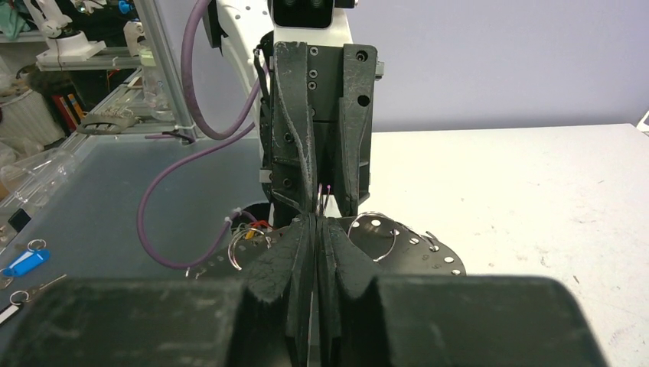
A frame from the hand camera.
(1) Length of the straight line joining the spot at [78, 201] and the spot at [115, 30]?
A) 174.9 centimeters B) 38.1 centimeters C) 81.6 centimeters D) 17.8 centimeters
Solution: C
(2) How far is the spot at [115, 30] from where the picture was taken?
A) 61.4 centimeters B) 113.4 centimeters C) 33.3 centimeters
Solution: B
(3) Looking at this photo, is the spot at [560, 162] or the spot at [340, 174] farther from where the picture was taken?
A) the spot at [560, 162] B) the spot at [340, 174]
Solution: A
(4) Estimate, in the real 3D scene, the distance from the spot at [340, 174] to the spot at [560, 162].
A) 427.5 centimeters B) 66.1 centimeters C) 229.5 centimeters D) 123.2 centimeters
Solution: B
(5) Would you say the spot at [167, 312] or the spot at [78, 201] is farther from the camera?
A) the spot at [78, 201] B) the spot at [167, 312]
Solution: A
